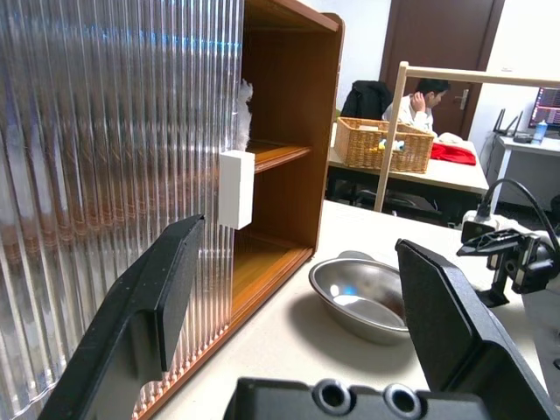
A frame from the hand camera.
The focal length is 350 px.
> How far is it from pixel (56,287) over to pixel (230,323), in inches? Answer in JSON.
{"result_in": 7.5}
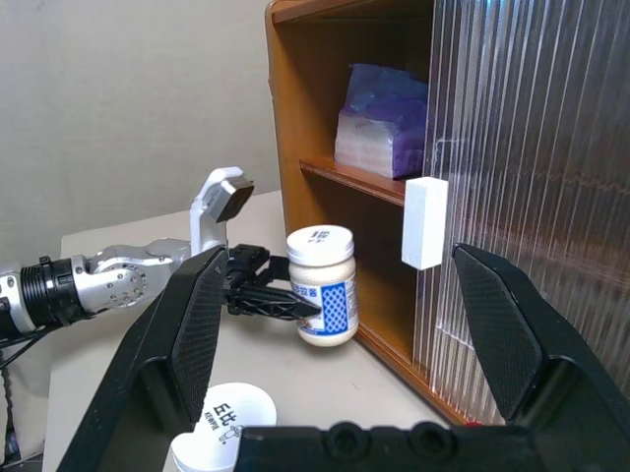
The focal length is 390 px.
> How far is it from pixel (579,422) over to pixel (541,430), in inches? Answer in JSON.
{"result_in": 0.4}
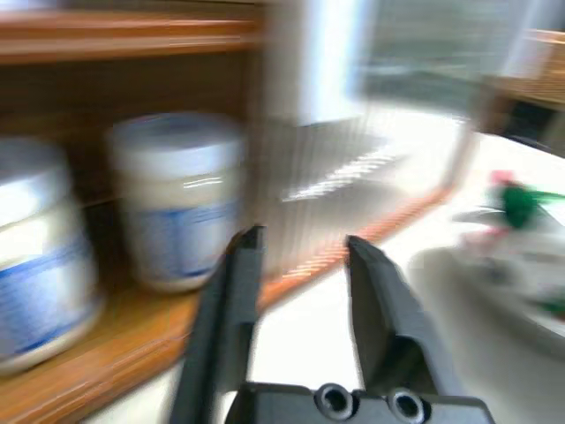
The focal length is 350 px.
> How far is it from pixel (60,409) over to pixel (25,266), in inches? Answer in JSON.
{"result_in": 2.6}
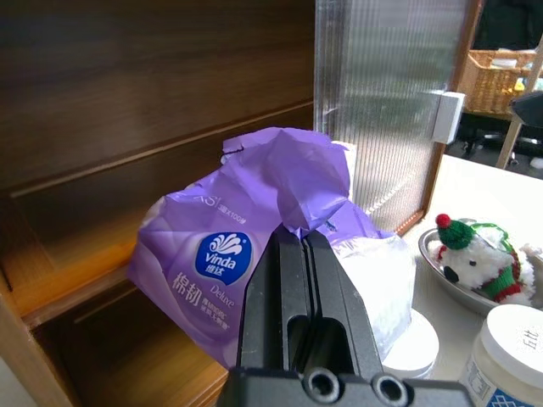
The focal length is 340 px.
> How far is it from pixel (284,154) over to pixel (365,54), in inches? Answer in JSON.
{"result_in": 6.3}
